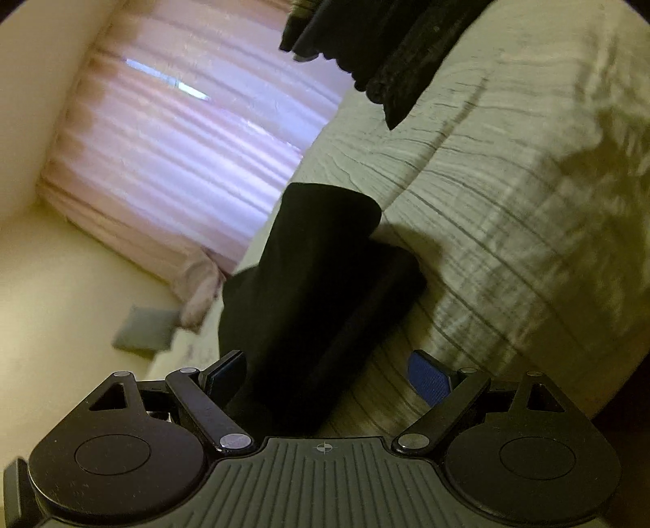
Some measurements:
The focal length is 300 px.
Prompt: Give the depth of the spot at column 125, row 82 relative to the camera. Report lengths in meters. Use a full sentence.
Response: The camera is separated from the spot at column 125, row 82 by 1.407m.

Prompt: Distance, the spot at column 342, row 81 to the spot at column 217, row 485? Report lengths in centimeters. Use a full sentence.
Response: The spot at column 217, row 485 lies at a distance from the spot at column 342, row 81 of about 203.1cm.

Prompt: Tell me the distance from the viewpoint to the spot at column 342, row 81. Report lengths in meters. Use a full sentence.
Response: The camera is separated from the spot at column 342, row 81 by 1.594m.

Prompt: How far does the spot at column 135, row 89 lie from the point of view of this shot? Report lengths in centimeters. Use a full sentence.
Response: The spot at column 135, row 89 appears at a camera distance of 145.5cm.

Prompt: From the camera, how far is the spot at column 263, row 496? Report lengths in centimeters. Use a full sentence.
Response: Along the camera's viewing axis, the spot at column 263, row 496 is 4.7cm out.

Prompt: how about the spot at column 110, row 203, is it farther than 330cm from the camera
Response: No.

